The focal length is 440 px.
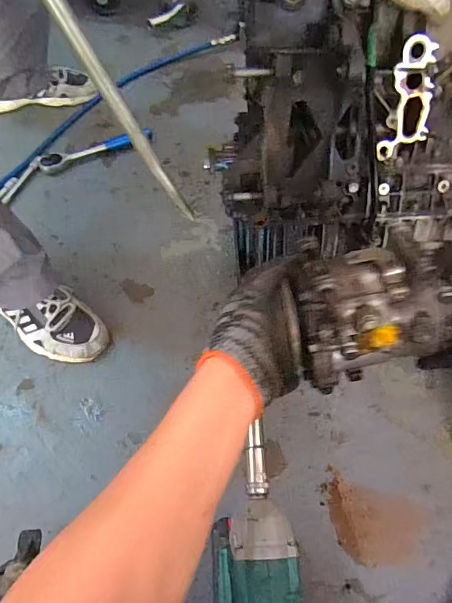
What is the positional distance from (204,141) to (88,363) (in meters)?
0.59

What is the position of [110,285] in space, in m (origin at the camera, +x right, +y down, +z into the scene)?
(-0.211, -0.029, 0.802)

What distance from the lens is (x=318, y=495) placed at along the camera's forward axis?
656 millimetres

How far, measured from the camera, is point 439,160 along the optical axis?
1.994ft

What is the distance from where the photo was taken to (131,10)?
117.5 cm

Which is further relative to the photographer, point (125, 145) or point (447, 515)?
point (125, 145)

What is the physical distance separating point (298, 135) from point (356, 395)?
42.6 centimetres

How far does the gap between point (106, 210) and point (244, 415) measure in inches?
25.80

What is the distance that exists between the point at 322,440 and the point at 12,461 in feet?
1.55

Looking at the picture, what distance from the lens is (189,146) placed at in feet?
3.31

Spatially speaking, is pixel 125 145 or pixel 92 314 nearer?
pixel 92 314

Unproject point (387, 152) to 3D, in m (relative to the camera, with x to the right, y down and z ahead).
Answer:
(0.211, -0.194, 0.576)

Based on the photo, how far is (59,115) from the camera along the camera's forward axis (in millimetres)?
1060

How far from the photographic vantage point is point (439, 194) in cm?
61.8

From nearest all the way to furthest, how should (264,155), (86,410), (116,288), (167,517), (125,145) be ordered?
(167,517) < (264,155) < (86,410) < (116,288) < (125,145)

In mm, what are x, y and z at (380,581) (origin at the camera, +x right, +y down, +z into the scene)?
(212, 384, 604)

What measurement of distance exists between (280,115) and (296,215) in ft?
0.46

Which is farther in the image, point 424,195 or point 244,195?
point 424,195

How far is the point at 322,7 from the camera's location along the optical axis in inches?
16.92

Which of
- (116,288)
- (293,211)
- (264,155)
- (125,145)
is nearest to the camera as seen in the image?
(264,155)

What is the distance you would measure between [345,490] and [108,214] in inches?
25.76

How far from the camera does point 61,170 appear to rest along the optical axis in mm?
930

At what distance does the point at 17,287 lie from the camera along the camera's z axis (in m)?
0.68
